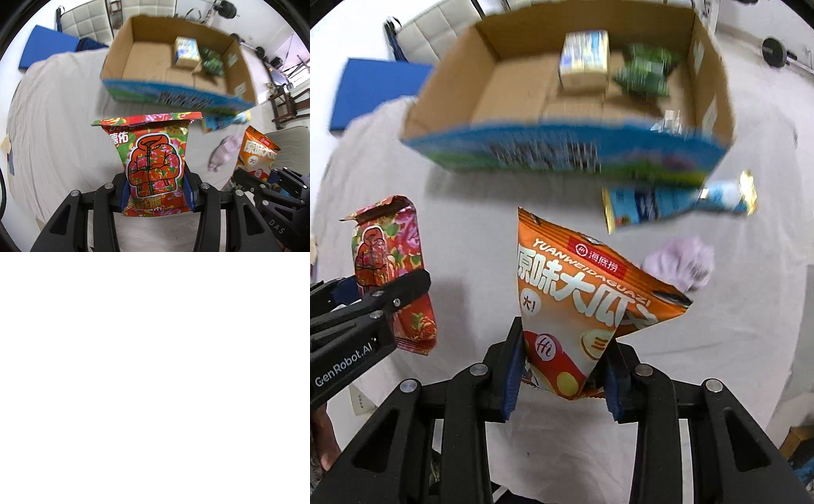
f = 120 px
How far back from the small carton seen at 187,51 is the big cardboard box seen at 174,64 along the optical axis?
a. 77 mm
b. 40 mm
Answer:
b.
Given the red flowery bag seen at 152,155 and the white sheet seen at 57,116, return the one farther from the camera.
a. the red flowery bag
b. the white sheet
Answer:
b.
Depth reading at the spot at pixel 227,73?
a. 432 mm
b. 288 mm
Answer:
b.
i need the depth for the spot at pixel 213,104
a. 492 mm
b. 56 mm
c. 115 mm
d. 238 mm
Answer:
d.
What's the range from the camera to the spot at pixel 202,54?
a. 144 mm
b. 286 mm
c. 569 mm
Answer:
b.
Need the camera-distance difference: the spot at pixel 72,67 minus the spot at pixel 183,194.
a. 191 mm
b. 364 mm
Answer:
a.
For this photo, is the spot at pixel 233,57 or the spot at pixel 246,65 closer to the camera?
a. the spot at pixel 246,65
b. the spot at pixel 233,57
Answer:
a.
how far away is the big cardboard box seen at 174,64 from the red flowery bag seen at 152,155
a. 2620 mm
b. 310 mm
c. 632 mm
d. 1287 mm
Answer:
b.
